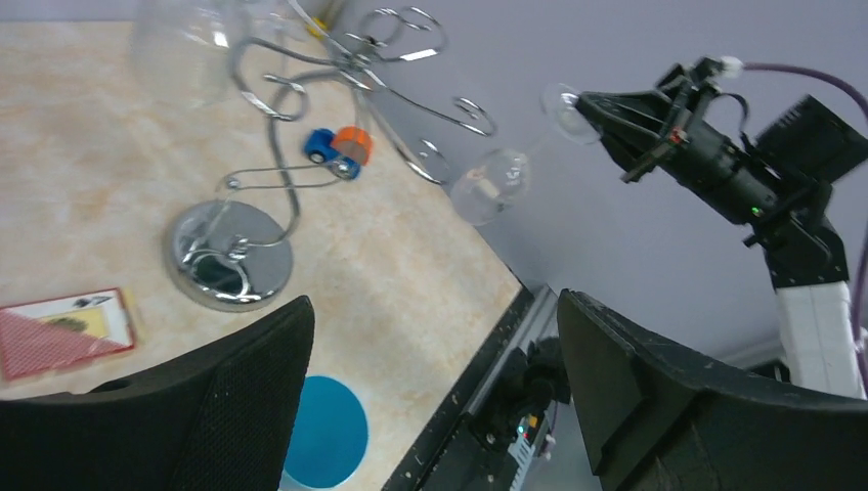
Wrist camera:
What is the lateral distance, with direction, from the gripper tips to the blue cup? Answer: That's 0.092 m left.
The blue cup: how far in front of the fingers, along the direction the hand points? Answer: 0.036 m in the pointing direction.
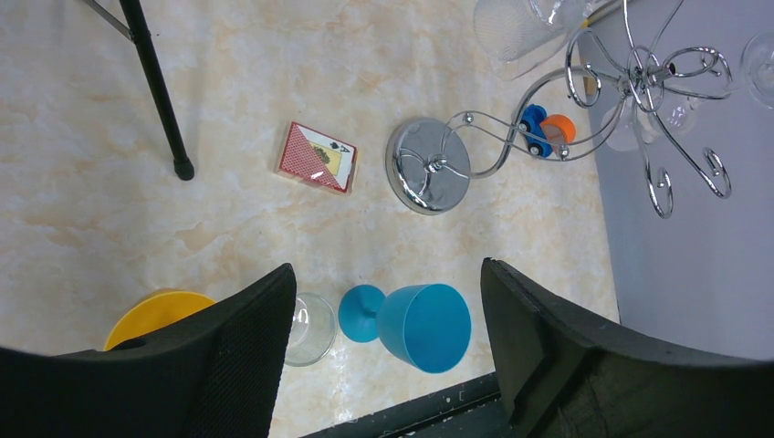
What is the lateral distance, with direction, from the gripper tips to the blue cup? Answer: That's 0.025 m right.
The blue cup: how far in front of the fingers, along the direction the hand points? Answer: 0.107 m in the pointing direction.
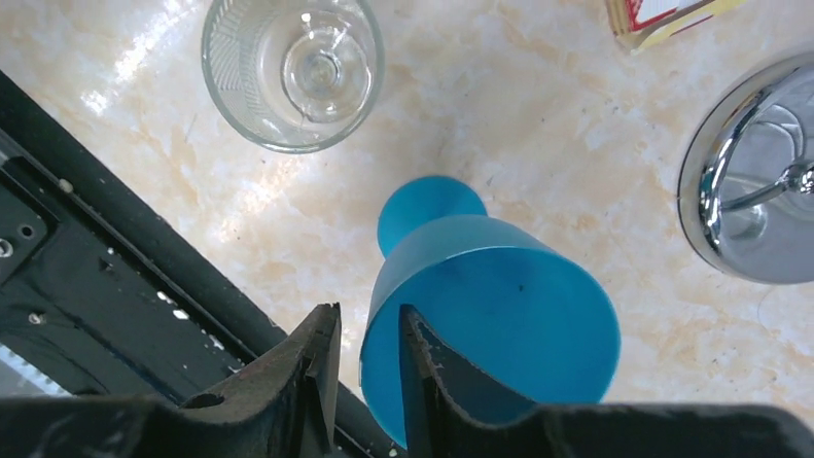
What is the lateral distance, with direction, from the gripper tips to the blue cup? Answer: That's 0.063 m right.
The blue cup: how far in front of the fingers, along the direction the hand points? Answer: 0.024 m in the pointing direction.
